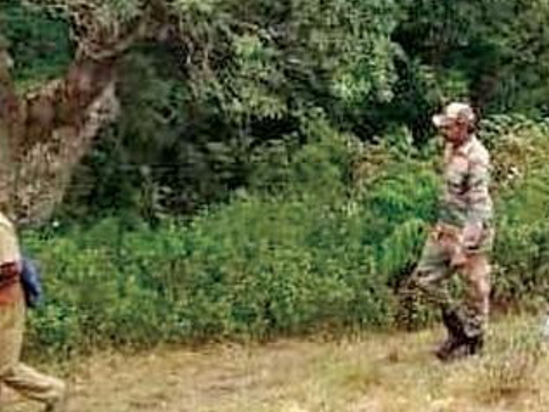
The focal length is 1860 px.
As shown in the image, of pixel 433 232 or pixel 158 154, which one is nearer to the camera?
pixel 433 232

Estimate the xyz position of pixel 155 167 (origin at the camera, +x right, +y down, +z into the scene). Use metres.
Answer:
(-1.21, -0.40, 19.10)

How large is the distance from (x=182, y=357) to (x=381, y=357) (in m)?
1.65

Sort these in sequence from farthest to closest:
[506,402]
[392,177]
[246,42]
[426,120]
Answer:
[426,120] > [392,177] > [246,42] > [506,402]

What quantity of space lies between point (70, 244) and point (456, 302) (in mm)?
3615

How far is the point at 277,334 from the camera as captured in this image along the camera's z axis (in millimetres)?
14357

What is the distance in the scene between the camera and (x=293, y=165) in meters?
18.7

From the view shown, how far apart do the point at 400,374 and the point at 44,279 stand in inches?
127

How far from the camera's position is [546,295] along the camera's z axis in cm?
1502

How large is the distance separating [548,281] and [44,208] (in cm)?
419

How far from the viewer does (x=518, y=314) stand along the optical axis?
48.5 ft

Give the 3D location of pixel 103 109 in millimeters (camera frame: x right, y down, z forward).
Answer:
(-1428, -802, 15736)

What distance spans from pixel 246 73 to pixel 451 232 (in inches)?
124

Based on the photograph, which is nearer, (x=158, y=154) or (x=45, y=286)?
(x=45, y=286)

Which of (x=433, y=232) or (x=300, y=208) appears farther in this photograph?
(x=300, y=208)

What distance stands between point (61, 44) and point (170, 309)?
5.13 metres

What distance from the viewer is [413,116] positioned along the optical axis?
22.2m

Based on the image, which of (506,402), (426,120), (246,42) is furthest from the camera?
(426,120)

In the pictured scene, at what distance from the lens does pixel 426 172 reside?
1741cm

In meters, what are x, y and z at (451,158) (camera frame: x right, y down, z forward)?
(1.14, -0.31, 12.04)

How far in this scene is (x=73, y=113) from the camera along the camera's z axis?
15.6 m

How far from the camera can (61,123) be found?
51.1ft

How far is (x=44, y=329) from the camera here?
13.7 m
